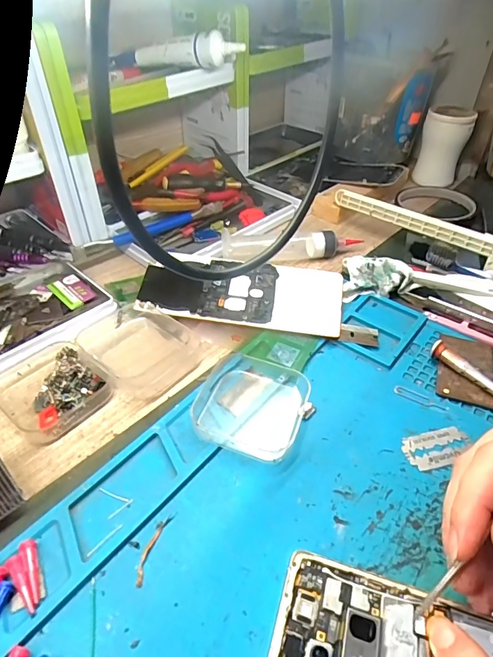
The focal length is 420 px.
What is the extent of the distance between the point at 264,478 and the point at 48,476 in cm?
12.1

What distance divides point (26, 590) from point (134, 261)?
277 mm

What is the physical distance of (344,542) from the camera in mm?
209

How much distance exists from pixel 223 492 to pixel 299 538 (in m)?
0.046

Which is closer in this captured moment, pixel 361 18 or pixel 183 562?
pixel 183 562

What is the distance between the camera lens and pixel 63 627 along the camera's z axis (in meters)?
0.181

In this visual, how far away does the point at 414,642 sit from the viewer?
6.79 inches

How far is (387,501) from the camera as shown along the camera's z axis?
0.737 feet

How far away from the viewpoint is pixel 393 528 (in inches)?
8.41

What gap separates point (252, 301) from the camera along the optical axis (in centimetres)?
33.0

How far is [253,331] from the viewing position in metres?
0.313

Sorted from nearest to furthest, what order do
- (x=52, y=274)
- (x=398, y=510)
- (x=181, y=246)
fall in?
(x=398, y=510)
(x=52, y=274)
(x=181, y=246)

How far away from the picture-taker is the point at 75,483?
23.1cm

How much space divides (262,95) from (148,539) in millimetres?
622

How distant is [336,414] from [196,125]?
403 millimetres

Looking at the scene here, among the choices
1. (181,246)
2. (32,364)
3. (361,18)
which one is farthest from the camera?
(361,18)

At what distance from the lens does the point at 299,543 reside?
208 mm

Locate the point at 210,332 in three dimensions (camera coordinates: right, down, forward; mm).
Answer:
(-27, 3, 313)

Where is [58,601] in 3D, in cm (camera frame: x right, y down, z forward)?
(-8.2, 12.0, 18.5)

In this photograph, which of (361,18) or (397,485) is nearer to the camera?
(397,485)

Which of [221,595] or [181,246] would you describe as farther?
[181,246]

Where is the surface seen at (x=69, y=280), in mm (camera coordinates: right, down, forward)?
(-151, -41, 360)

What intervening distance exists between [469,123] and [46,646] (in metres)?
0.558
